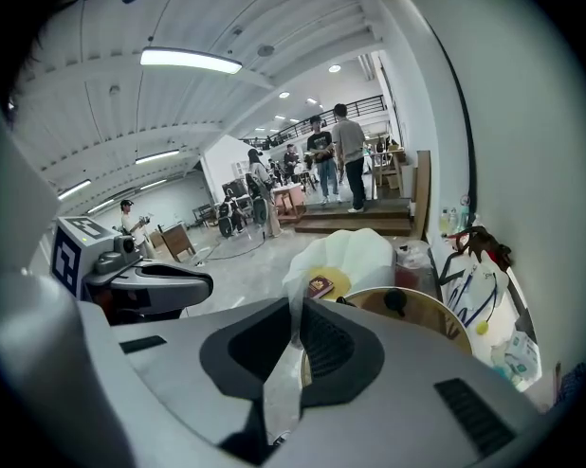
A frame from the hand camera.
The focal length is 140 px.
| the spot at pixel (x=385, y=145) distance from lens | 462 centimetres |
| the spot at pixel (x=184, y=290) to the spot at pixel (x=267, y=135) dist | 608 centimetres |
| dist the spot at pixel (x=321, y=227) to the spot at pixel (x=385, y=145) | 532 centimetres |
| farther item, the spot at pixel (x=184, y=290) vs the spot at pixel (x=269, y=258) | the spot at pixel (x=269, y=258) |
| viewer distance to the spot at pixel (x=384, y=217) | 191 centimetres |
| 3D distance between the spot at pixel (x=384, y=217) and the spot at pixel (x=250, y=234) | 265 centimetres |
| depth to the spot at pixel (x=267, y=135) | 479 centimetres |
